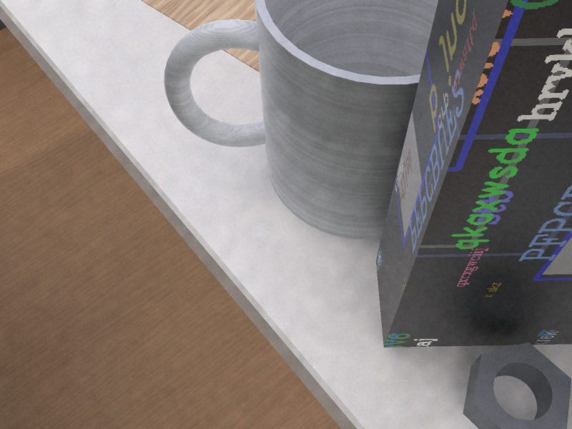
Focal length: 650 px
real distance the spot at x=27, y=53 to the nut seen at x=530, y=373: 139 centimetres.
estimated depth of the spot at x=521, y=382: 25 centimetres.
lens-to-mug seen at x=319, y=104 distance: 21 centimetres.
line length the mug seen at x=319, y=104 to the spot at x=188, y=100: 6 centimetres.
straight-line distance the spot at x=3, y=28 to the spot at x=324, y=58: 136 centimetres.
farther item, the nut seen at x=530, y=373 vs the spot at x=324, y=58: The spot at x=324, y=58.
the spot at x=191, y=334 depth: 109 centimetres.
